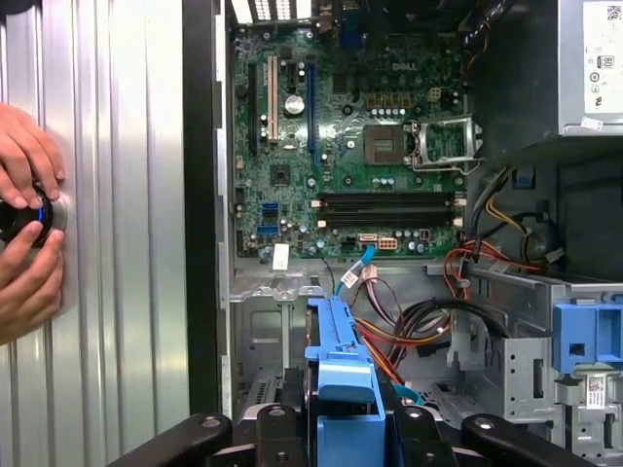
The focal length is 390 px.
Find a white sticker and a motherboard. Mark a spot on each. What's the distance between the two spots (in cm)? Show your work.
White sticker: at (282, 248), depth ≈ 35.2 cm
Motherboard: at (353, 138), depth ≈ 40.6 cm
Difference in the image plane ≈ 13.5 cm
Depth difference = 40.6 - 35.2 = 5.4 cm
Distance = √(difference in the image plane² + depth difference²) = √(13.5² + 5.4²) = 14.5 cm
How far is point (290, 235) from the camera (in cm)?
40.6
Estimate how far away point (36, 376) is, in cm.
42.0
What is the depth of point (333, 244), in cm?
40.8
